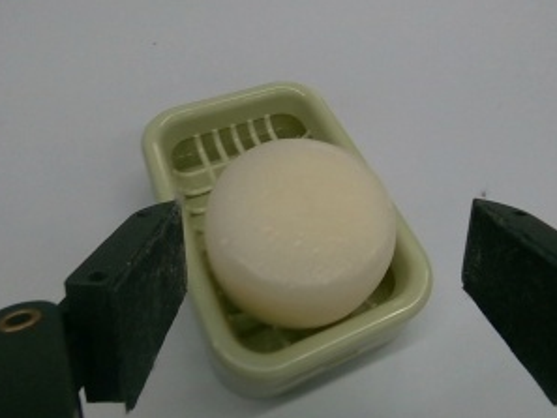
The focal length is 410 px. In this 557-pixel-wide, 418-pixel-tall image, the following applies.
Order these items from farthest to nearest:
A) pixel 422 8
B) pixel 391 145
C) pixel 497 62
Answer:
pixel 422 8 → pixel 497 62 → pixel 391 145

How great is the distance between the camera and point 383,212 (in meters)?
0.143

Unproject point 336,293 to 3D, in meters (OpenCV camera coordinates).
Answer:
(0.019, 0.027, 0.130)

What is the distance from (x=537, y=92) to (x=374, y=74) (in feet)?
0.338

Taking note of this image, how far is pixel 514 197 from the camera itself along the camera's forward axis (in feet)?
0.677

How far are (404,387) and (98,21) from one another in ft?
0.885

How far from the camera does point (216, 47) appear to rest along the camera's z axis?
252mm

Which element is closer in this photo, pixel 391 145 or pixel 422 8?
pixel 391 145

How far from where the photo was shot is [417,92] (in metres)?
0.242

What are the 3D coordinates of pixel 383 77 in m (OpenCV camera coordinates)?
(0.064, -0.080, 0.247)

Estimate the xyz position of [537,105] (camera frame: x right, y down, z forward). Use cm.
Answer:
(15.7, -6.3, 24.3)

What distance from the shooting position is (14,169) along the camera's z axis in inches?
7.77

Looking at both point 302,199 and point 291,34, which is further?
point 291,34

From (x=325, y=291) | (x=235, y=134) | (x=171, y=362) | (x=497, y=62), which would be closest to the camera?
(x=325, y=291)

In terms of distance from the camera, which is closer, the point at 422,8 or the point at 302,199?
the point at 302,199

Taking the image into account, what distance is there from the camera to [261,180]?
14.4 centimetres

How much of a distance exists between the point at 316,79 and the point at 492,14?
155mm

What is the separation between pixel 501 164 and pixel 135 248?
0.207 m

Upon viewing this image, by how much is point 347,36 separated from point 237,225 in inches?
7.31

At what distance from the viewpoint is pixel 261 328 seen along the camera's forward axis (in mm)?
155

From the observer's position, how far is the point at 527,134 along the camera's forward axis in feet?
0.755

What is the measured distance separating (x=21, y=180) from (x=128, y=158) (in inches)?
1.96

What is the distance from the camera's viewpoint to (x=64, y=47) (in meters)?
0.244
